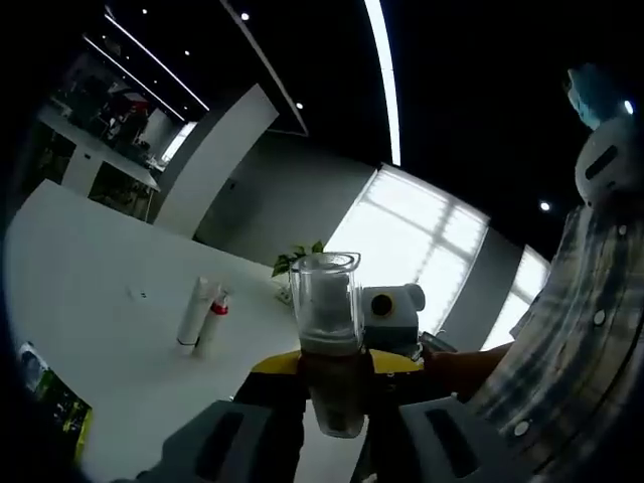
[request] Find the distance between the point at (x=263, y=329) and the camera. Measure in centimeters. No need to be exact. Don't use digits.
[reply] sixty-six centimetres
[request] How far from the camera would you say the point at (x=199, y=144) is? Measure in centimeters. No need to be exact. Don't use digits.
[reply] one hundred ninety-five centimetres
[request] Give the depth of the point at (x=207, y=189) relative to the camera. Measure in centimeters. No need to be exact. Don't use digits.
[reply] two hundred forty-two centimetres
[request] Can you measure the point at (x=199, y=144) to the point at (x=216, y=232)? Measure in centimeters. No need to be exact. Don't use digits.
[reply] one hundred sixty-two centimetres
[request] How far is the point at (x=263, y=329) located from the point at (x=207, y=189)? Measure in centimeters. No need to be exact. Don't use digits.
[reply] two hundred fifty-three centimetres
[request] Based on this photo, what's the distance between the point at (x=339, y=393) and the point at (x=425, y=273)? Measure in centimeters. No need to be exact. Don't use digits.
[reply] two hundred sixty centimetres
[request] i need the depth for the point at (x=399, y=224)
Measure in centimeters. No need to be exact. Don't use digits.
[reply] two hundred sixty-two centimetres
